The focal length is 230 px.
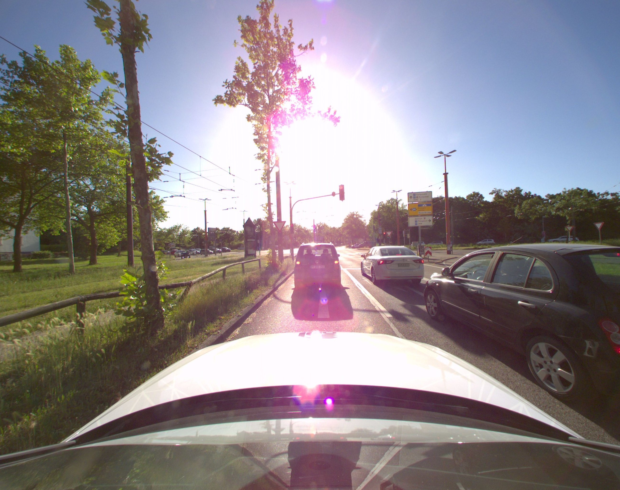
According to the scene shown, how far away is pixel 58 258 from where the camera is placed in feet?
116

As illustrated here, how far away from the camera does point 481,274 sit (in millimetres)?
3680

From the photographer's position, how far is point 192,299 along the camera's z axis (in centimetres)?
506

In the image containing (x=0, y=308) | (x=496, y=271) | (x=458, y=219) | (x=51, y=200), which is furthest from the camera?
(x=458, y=219)

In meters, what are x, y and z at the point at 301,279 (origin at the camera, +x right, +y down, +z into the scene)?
(-0.45, 1.24, 8.12)

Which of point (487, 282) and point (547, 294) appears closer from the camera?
point (547, 294)

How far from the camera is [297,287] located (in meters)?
8.41

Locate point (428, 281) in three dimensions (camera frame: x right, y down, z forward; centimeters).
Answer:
(244, 80, 498)

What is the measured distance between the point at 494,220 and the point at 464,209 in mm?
9886

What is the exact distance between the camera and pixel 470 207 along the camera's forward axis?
59288 millimetres

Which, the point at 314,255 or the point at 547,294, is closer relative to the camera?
the point at 547,294

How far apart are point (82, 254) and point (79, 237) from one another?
266 centimetres

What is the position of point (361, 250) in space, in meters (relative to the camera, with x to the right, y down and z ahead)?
(9.70, 1.38, 47.44)

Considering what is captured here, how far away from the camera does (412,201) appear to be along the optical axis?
72.8 ft

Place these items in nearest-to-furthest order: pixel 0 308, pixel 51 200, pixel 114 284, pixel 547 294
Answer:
1. pixel 547 294
2. pixel 0 308
3. pixel 114 284
4. pixel 51 200

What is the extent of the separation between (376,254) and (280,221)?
7468 mm

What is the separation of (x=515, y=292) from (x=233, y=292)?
233 inches

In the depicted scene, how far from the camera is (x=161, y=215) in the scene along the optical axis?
30.8 metres

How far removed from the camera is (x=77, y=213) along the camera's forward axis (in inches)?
1057

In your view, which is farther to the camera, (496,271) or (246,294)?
(246,294)

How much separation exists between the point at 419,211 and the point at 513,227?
180ft

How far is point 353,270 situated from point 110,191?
25.6 metres

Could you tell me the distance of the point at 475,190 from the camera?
67332mm
